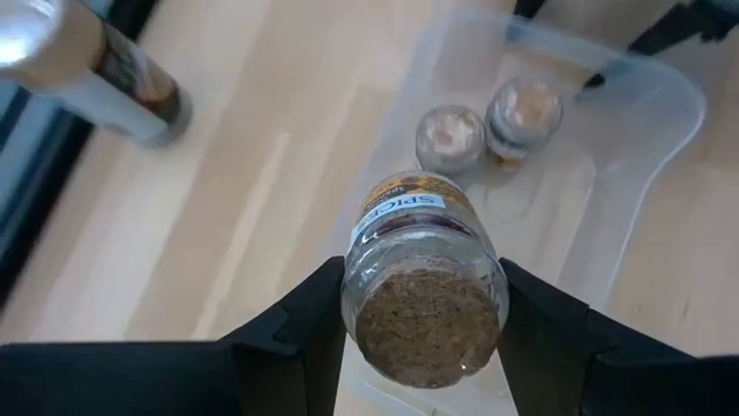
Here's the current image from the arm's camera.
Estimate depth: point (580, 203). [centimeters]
24.6 cm
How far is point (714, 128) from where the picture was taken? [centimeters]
24.6 cm
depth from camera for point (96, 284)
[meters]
0.270 m
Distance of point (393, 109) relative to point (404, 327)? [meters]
0.217 m
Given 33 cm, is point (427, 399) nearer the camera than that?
Yep
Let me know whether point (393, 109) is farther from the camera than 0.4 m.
Nope
